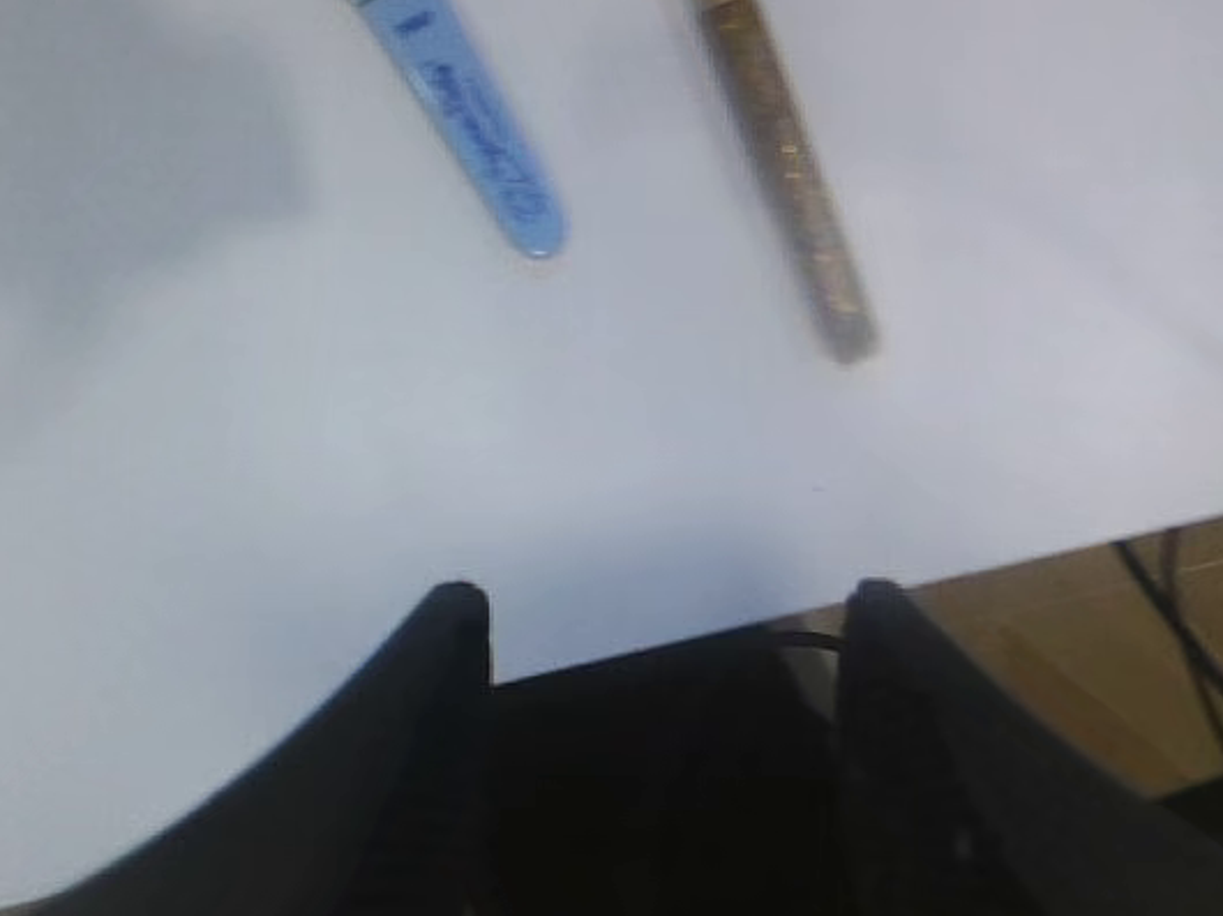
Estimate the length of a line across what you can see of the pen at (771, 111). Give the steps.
Real size ≈ 1.4 cm
Edge pixels: (740, 123), (794, 103)
Size in the image = √((794 - 740)² + (123 - 103)²) = 58 px
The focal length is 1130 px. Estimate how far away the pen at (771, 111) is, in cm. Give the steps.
Distance = focal length × real size / size in the image = 1130 × 1.4 / 58 = 27.3 cm
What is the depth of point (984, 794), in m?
0.079
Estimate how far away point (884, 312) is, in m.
0.311
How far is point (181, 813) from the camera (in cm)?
26.4
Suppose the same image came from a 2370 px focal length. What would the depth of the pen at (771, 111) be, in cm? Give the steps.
Distance = focal length × real size / size in the image = 2370 × 1.4 / 58 = 57.2 cm
